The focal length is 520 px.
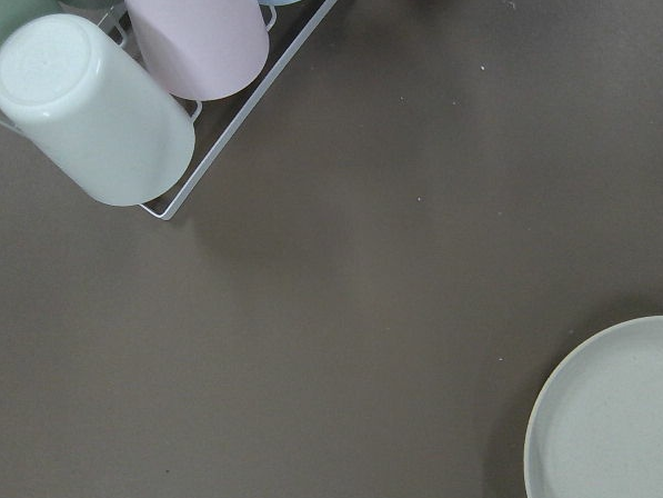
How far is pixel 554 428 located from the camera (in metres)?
0.359

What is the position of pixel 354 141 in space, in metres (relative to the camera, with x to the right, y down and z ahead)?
(0.017, -0.080, 0.386)

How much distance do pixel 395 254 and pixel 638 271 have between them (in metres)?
0.175

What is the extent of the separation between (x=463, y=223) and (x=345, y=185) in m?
0.091

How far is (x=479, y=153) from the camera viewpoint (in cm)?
38.2

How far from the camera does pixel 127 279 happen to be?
15.03 inches

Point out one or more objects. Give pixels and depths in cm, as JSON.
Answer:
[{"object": "cup rack", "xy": [168, 210], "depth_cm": 37.5}]

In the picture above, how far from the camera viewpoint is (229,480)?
365 millimetres

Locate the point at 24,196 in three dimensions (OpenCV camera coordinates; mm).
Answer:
(-231, -40, 390)

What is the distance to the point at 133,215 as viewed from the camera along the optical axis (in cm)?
38.6

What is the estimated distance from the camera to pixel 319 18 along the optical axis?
0.393 metres

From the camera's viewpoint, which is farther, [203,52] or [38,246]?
[38,246]

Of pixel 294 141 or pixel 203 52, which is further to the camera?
pixel 294 141

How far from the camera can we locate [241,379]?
372mm

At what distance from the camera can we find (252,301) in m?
0.377

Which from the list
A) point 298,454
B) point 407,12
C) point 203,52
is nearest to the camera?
point 203,52

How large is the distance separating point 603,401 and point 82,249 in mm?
391

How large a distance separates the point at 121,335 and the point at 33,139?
0.174 m
